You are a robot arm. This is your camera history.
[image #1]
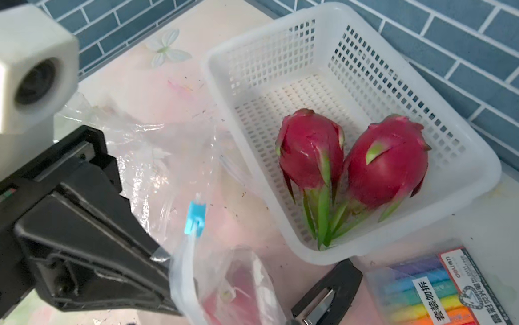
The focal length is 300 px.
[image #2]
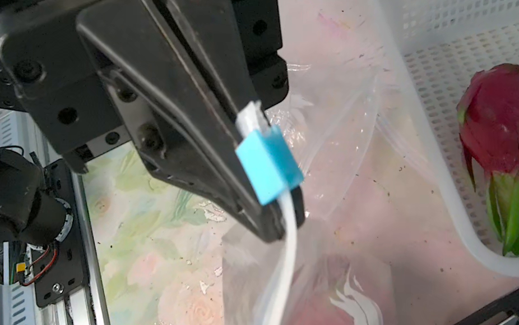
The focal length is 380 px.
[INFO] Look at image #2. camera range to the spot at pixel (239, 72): 10.7cm
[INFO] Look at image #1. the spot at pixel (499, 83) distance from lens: 49.3cm
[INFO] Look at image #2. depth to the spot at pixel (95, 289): 49.2cm
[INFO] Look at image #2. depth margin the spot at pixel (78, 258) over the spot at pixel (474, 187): 10.9cm
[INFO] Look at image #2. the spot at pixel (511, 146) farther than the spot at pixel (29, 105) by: 23.9cm
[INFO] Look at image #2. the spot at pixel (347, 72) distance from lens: 53.9cm
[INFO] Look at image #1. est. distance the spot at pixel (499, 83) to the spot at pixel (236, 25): 45.9cm
